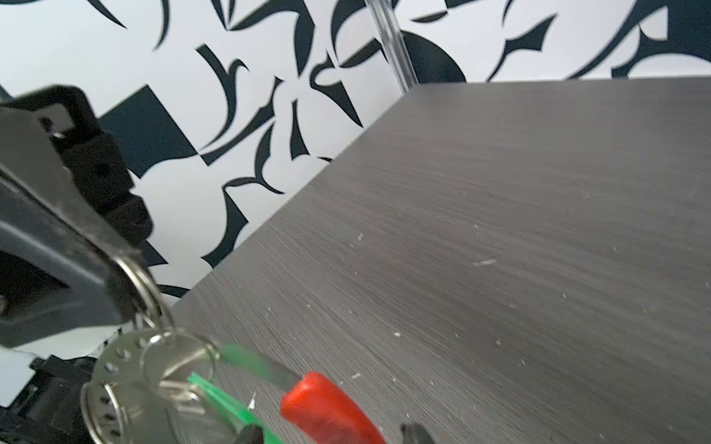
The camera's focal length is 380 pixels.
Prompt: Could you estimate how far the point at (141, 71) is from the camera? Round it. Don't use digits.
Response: sixty-one centimetres

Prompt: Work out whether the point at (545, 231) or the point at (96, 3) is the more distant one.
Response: the point at (96, 3)

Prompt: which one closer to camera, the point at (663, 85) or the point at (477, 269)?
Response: the point at (477, 269)

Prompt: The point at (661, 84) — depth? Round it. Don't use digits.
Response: forty-nine centimetres

